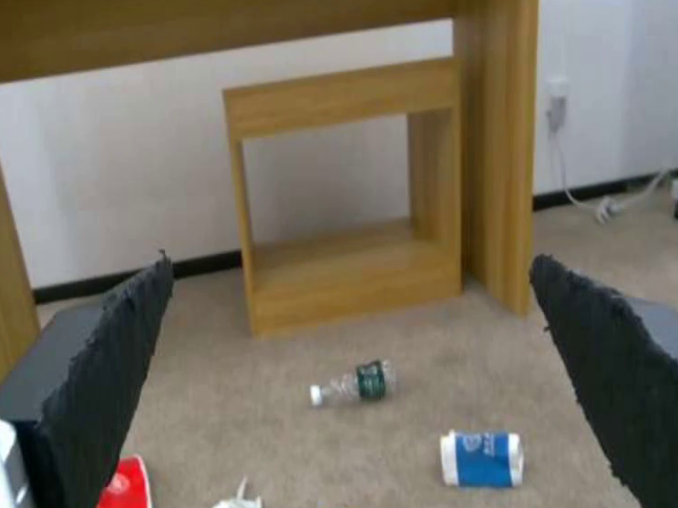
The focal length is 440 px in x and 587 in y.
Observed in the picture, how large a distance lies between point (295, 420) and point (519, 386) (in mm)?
443

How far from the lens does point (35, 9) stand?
1.06m

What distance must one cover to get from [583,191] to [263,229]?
1.26m

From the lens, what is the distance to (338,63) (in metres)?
1.52

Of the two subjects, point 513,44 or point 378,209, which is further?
point 378,209

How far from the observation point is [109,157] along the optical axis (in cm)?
144.2

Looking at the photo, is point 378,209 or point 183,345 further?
point 378,209

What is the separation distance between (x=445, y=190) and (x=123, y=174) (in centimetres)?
105.6

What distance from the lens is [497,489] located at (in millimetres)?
667

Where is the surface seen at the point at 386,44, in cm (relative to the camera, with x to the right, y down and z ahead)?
(16.2, -54.4, 153.6)

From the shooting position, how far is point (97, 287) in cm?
150.0

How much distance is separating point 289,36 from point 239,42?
137 mm

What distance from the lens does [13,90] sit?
1.35 meters

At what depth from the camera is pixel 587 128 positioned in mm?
1717

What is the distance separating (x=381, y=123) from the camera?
1.56m

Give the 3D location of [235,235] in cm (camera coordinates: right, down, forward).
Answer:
(-37.6, -4.9, 156.0)

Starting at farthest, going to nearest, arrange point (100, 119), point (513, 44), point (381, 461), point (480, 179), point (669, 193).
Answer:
point (669, 193)
point (100, 119)
point (480, 179)
point (513, 44)
point (381, 461)

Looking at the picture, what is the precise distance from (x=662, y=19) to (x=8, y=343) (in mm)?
2290

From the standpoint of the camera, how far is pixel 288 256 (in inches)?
52.96

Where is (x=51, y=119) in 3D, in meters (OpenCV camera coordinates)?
(-0.946, -0.331, 1.391)

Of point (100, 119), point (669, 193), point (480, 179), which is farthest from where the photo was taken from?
point (669, 193)

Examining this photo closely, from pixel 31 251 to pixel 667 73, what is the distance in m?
2.38

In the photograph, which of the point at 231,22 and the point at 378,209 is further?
the point at 378,209
